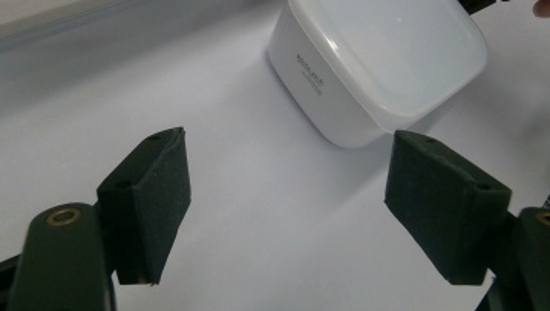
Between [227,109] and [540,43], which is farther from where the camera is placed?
[540,43]

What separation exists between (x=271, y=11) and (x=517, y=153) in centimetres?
25.3

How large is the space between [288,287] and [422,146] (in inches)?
5.16

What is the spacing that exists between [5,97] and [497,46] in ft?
1.406

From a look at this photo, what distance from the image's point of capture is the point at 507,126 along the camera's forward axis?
0.315 m

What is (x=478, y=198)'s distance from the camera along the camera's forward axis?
2.96 inches

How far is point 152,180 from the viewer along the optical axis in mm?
78

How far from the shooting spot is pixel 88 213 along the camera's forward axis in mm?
72

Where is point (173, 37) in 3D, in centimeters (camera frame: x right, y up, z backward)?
(-7.0, 8.1, -22.8)

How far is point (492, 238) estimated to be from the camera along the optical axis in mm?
79

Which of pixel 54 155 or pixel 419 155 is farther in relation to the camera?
pixel 54 155

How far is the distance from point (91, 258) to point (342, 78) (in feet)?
0.516

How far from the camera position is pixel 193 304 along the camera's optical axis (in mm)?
172

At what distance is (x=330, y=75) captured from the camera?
193 mm

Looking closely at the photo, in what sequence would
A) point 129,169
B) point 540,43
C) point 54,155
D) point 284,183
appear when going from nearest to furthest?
point 129,169, point 54,155, point 284,183, point 540,43

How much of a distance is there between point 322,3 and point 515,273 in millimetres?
167

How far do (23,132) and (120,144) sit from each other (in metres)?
0.048

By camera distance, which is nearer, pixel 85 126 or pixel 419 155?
pixel 419 155

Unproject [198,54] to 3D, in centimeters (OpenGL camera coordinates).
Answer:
(-5.3, 7.0, -22.9)

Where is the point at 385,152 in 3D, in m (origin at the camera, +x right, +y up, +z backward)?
(0.084, 0.002, -0.255)

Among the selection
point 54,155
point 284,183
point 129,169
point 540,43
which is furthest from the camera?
point 540,43

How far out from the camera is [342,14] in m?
0.194

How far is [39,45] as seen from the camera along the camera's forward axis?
193mm
